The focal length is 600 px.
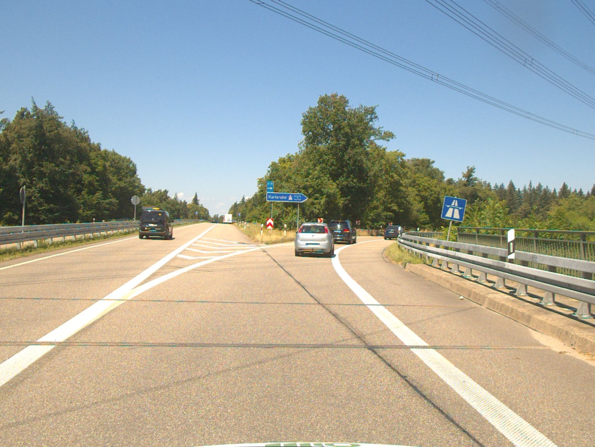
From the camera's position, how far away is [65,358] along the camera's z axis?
647 cm

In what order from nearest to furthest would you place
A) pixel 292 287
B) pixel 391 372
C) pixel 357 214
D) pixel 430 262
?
1. pixel 391 372
2. pixel 292 287
3. pixel 430 262
4. pixel 357 214

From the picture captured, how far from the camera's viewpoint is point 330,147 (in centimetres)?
7514

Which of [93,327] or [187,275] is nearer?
[93,327]

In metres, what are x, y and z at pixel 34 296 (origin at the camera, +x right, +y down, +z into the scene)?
(-4.96, 1.30, 11.19)

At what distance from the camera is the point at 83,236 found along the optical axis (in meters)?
31.8

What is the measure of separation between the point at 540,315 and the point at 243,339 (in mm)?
4709

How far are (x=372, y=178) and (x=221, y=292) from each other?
66.6 metres

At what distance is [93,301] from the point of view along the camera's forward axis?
10654mm

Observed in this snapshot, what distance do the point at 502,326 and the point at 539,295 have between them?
8.61 feet

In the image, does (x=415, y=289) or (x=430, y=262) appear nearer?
(x=415, y=289)

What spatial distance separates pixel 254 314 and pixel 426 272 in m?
9.09

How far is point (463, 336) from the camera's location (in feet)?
27.6

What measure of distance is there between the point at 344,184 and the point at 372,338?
64878mm

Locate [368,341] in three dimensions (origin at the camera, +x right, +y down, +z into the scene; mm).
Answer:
(934, 1470, 7911)

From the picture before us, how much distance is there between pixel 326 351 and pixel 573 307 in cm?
507

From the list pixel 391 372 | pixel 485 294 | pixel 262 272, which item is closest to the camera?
pixel 391 372

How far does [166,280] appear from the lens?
14.6 meters

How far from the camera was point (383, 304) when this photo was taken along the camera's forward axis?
1148 cm

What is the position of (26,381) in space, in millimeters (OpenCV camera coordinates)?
(-2480, 1383, 5448)

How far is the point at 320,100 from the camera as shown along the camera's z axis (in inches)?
3060

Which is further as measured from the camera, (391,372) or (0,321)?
(0,321)

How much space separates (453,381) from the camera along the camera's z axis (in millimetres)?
6019
